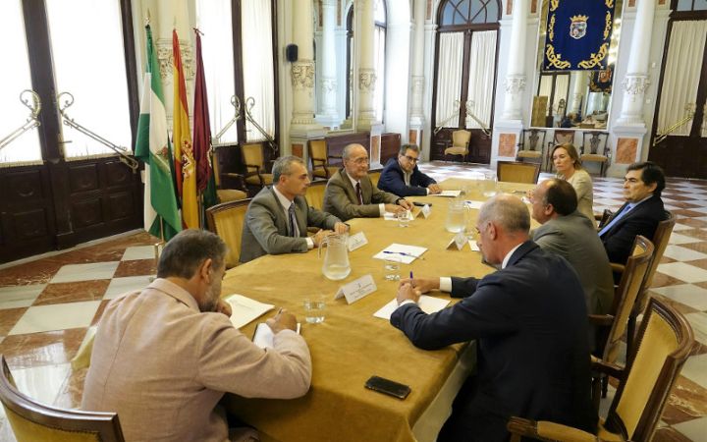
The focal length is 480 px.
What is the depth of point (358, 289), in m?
1.85
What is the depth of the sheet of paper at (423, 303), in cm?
177.6
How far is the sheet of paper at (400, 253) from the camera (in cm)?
244.3
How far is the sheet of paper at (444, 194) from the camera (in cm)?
413.7
